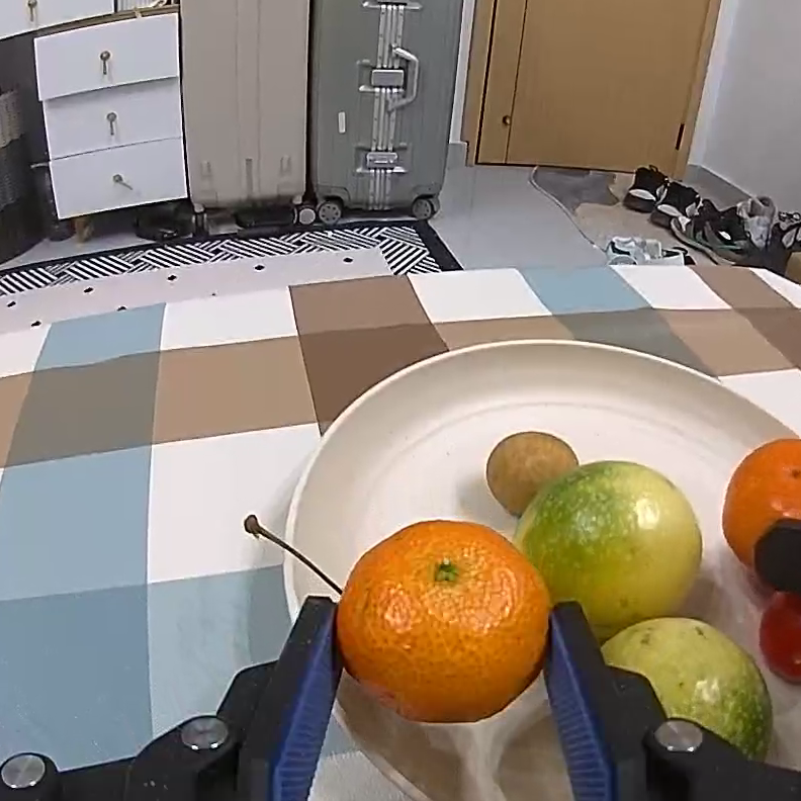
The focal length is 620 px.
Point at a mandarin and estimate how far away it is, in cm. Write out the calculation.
Location: (445, 612)
Opposite edges: (337, 621), (547, 621)
Size in pixels = 547 - 337 = 210 px
Real size: about 3.8 cm
Depth = focal length * real size / size in pixels = 620 * 3.8 / 210 = 11.2 cm
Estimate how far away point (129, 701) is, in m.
0.168
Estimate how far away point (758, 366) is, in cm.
34.9
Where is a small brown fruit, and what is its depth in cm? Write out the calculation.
Location: (523, 461)
Opposite edges: (492, 493), (558, 437)
Size in pixels = sqrt((558 - 492)^2 + (493 - 437)^2) = 87 px
Real size: about 3.2 cm
Depth = focal length * real size / size in pixels = 620 * 3.2 / 87 = 22.8 cm
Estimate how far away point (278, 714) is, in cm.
8.1
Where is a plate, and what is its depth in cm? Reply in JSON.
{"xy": [406, 456], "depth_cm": 24.3}
